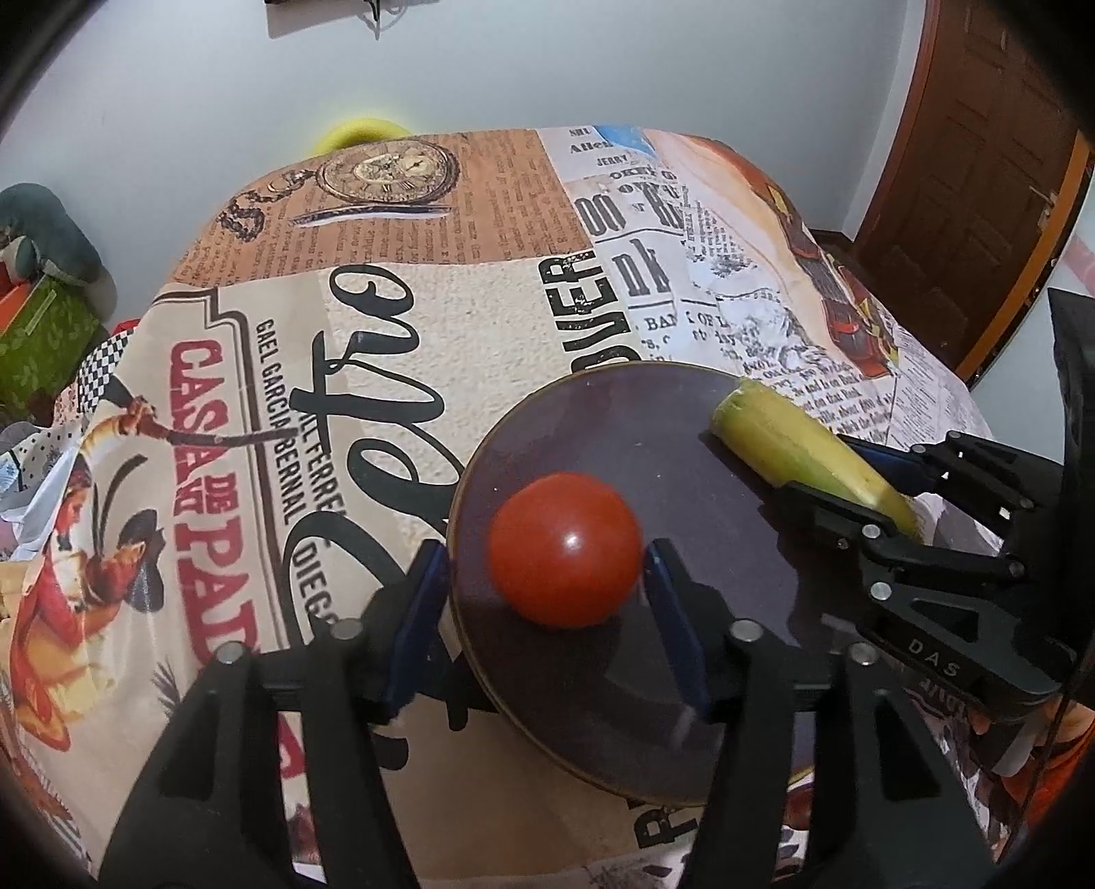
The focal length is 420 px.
Input: Could a parallel gripper set to 0.03 metres close around the red tomato at (564, 541)?
Output: no
Input: Please determine how far apart the dark purple plate at (595, 695) and the newspaper-print cloth at (294, 412) are. In m, please.
Output: 0.196 metres
Input: Depth estimate for the red tomato at (564, 541), please. In m, please.
Output: 0.104 metres
Input: Checking: how far is the dark purple plate at (595, 695) from my camera right now in m?
Output: 0.116 metres
